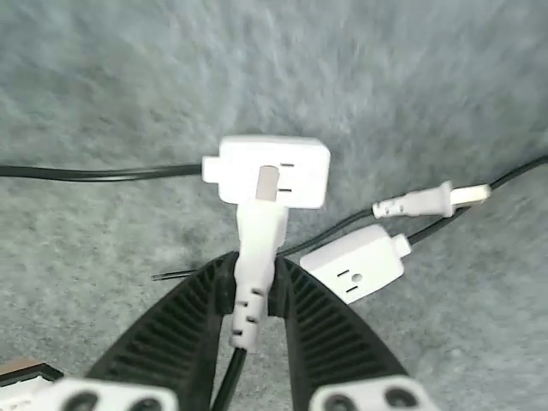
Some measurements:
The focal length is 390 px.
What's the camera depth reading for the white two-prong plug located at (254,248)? 11.9cm.
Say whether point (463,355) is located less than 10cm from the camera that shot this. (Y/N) N.
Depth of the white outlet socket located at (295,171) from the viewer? 17.9cm.
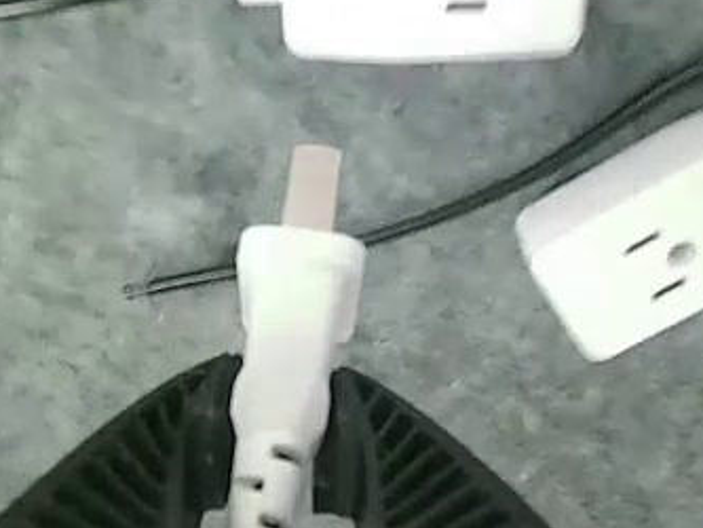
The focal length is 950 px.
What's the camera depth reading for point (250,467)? 10.9cm.
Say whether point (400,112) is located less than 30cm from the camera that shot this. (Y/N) Y.
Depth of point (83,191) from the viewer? 19.9cm.
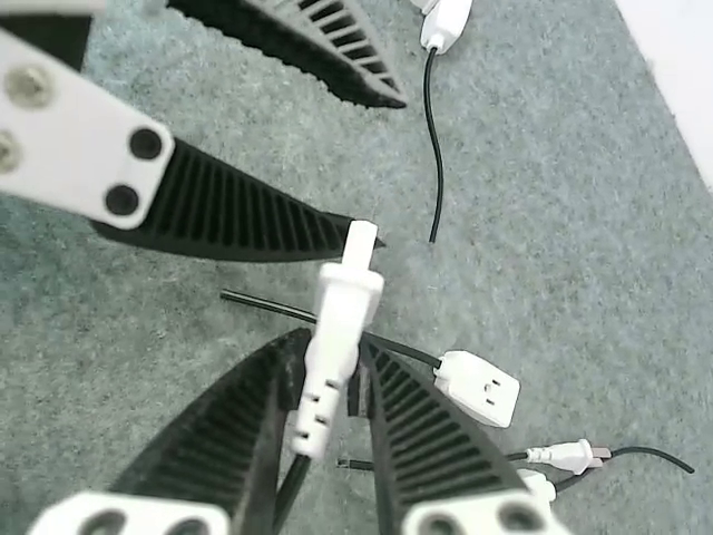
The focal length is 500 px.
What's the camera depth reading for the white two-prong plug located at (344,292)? 10.8cm.
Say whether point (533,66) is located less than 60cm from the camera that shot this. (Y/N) Y.
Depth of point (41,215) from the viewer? 24.0cm.
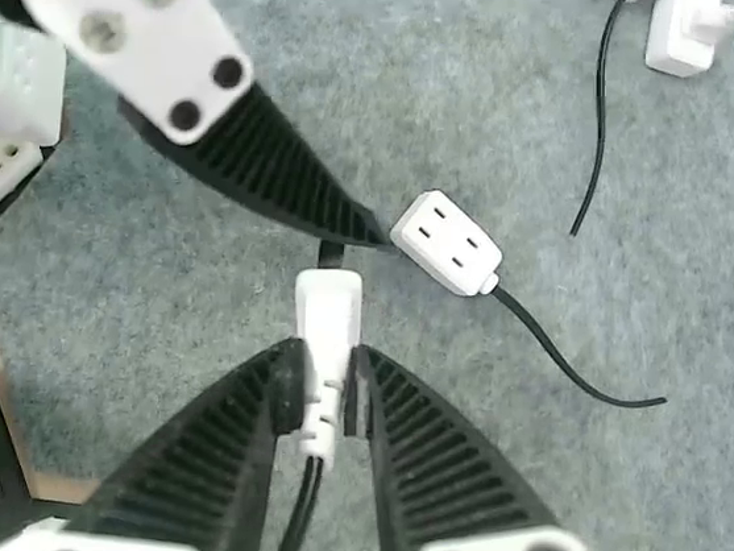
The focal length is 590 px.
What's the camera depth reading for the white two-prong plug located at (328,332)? 13.3cm.
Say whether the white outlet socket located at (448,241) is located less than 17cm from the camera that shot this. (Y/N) N.
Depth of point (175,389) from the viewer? 26.7cm.
